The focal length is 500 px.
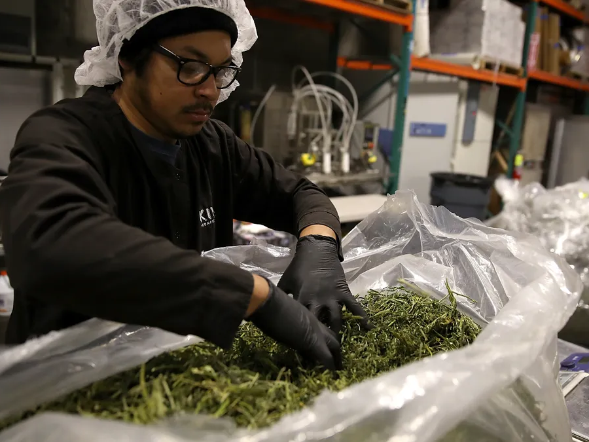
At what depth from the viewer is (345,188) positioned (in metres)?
3.31

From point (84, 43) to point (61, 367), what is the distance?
2349 mm

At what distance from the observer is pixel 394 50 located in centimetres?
310

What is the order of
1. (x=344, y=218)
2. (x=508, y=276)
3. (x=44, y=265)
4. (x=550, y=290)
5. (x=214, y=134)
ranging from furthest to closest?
(x=344, y=218) → (x=214, y=134) → (x=508, y=276) → (x=550, y=290) → (x=44, y=265)

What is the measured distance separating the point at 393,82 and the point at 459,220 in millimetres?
2306

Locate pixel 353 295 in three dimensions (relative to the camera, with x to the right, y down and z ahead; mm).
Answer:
(125, 157, 1037)

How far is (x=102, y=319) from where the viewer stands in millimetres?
686

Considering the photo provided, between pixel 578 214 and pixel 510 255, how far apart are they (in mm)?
1884

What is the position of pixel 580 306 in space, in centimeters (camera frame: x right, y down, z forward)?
(132, 39, 221)

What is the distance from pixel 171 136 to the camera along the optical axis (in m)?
0.96

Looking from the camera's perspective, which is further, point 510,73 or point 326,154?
point 510,73

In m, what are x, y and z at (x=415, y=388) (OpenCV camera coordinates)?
(0.14, 0.19, 0.56)

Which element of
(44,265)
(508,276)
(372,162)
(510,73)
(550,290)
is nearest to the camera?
(44,265)

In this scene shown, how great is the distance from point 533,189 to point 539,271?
2.35 meters

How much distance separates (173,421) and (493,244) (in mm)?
748

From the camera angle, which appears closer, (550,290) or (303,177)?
(550,290)

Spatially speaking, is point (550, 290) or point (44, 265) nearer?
point (44, 265)

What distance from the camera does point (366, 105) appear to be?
3417mm

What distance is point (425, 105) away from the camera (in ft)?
10.9

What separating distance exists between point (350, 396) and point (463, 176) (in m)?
2.97

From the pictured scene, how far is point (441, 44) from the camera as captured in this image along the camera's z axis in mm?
3522

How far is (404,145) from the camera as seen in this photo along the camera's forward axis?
132 inches

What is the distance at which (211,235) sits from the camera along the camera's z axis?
115cm
